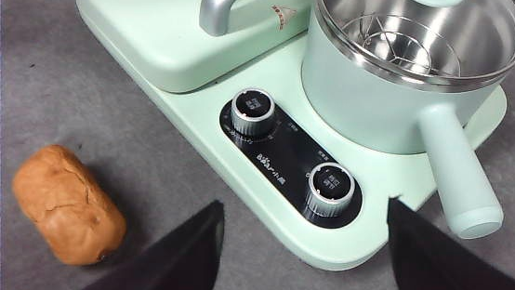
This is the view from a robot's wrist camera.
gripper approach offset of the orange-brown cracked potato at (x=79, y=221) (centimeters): 13.3
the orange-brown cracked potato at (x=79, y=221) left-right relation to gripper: left
